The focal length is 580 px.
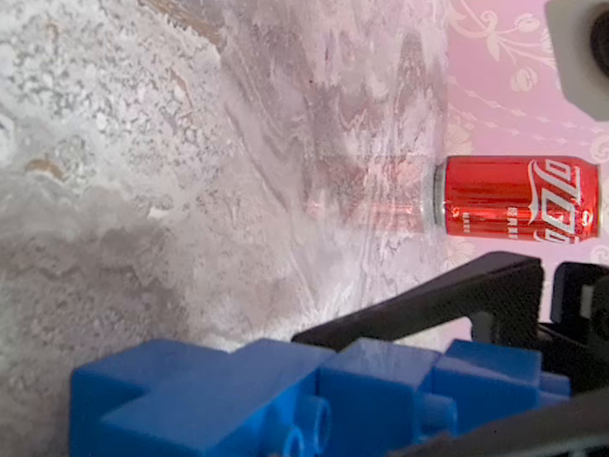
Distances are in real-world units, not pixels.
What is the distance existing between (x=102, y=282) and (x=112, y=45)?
0.05m

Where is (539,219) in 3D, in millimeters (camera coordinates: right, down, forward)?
(174, -10, 512)

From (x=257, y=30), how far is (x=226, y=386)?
116 mm

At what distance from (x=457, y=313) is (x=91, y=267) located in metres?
0.11

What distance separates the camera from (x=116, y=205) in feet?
0.40

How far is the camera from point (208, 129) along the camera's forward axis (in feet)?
0.52

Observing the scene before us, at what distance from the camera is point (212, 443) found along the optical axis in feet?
0.29

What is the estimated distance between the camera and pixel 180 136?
14.5cm

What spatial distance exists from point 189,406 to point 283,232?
0.12 m

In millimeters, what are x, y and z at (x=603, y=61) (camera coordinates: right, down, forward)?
(71, -40, 162)

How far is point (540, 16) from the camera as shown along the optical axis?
64.6 cm

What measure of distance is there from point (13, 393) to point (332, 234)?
0.19m

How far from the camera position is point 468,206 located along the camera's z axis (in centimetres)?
52.8

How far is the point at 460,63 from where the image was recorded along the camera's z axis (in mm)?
673

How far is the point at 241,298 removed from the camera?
0.18 metres

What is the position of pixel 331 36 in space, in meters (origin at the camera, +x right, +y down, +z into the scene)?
(0.010, -0.079, 0.259)

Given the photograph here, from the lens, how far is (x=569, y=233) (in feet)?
1.68
